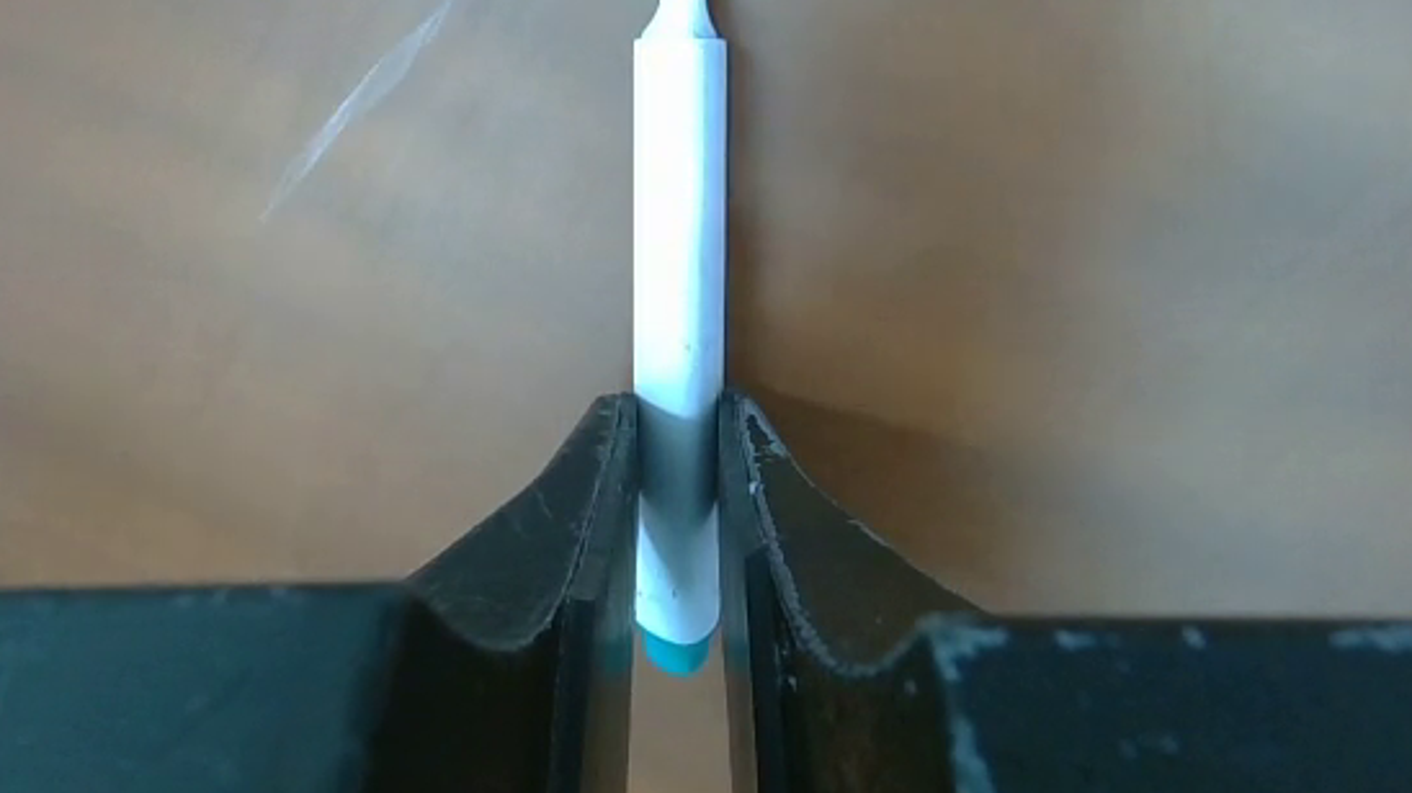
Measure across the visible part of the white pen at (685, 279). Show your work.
True span ≈ 1.3 cm
Edge pixels: (635, 279), (725, 279)
Apparent span = 725 - 635 = 90 px
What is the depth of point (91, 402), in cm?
18.5
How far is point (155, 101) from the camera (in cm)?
16.5
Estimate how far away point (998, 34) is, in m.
0.130
